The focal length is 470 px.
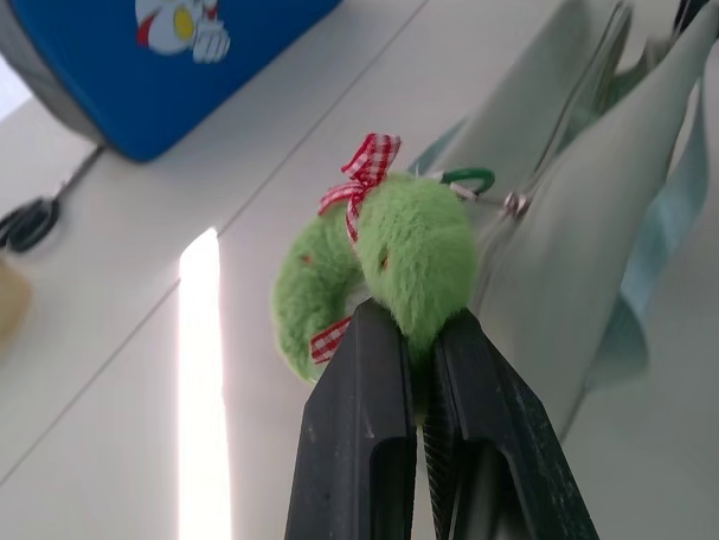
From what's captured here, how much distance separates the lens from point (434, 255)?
78mm

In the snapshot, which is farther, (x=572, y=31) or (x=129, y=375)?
(x=129, y=375)

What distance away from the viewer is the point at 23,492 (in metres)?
0.281

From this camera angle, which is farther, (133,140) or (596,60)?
(133,140)

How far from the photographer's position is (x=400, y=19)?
51.8 centimetres

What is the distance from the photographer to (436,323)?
7.6 centimetres

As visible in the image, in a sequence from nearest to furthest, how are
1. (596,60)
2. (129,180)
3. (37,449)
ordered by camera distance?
(596,60) → (37,449) → (129,180)

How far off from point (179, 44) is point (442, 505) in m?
0.454

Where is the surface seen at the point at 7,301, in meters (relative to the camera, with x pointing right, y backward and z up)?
(-0.273, -0.360, -0.024)

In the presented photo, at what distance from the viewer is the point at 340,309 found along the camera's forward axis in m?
0.120

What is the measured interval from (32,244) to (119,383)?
0.190 meters

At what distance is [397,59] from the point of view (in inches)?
18.64

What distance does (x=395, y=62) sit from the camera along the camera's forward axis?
47.2 cm

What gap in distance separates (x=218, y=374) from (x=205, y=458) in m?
0.053

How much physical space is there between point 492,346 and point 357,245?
3.7 cm

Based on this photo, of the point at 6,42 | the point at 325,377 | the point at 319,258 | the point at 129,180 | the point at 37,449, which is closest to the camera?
the point at 325,377

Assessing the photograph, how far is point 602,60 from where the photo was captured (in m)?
0.193

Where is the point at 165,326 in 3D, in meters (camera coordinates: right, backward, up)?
(-0.139, -0.336, -0.041)

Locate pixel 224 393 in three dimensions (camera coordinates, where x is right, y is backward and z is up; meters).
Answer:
(-0.085, -0.295, -0.078)

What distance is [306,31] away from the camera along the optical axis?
53.3cm

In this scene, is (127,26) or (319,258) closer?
(319,258)

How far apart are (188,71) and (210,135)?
2.35 inches

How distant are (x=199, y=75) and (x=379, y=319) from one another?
44.3 centimetres
